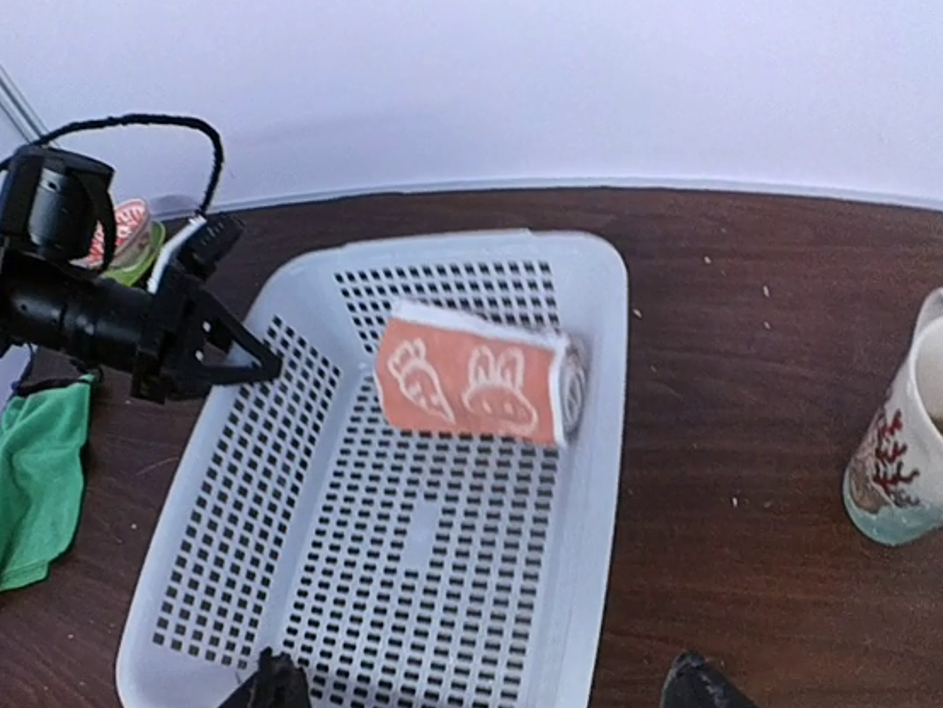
Suppose the robot wants the cup at <931, 458> to leave its view as fast as possible. Should it rotate the camera right or left?
Answer:
left
If the gripper's shell got scuffed by the cup at <931, 458>, which side, left or right in the camera's view, would the scuff least likely be on?
Answer:
left
